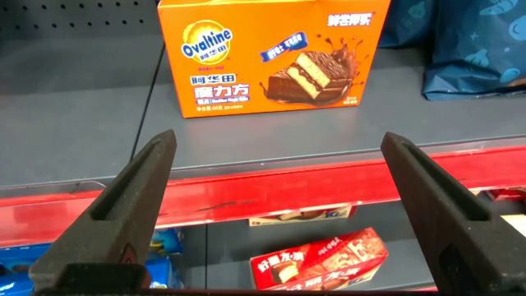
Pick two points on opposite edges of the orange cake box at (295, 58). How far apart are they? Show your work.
Actual size ≈ 18.0 cm
Opposite edges: (169, 58), (372, 58)
Apparent size = 372 − 169 = 203 px
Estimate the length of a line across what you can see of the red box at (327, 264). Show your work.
Actual size ≈ 24.6 cm
Opposite edges: (256, 283), (386, 250)
Apparent size = √((386 − 256)² + (283 − 250)²) = 134 px
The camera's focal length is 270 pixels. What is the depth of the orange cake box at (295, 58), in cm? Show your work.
Distance = focal length × actual size ÷ apparent size = 270 × 18.0 ÷ 203 = 23.9 cm
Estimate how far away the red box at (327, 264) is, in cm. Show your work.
Distance = focal length × actual size ÷ apparent size = 270 × 24.6 ÷ 134 = 49.6 cm
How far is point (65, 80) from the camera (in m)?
0.316
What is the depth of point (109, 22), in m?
0.406
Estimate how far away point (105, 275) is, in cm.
5.8
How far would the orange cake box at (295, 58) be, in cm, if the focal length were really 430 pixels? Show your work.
Distance = focal length × actual size ÷ apparent size = 430 × 18.0 ÷ 203 = 38.1 cm
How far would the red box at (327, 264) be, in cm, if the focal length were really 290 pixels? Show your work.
Distance = focal length × actual size ÷ apparent size = 290 × 24.6 ÷ 134 = 53.2 cm
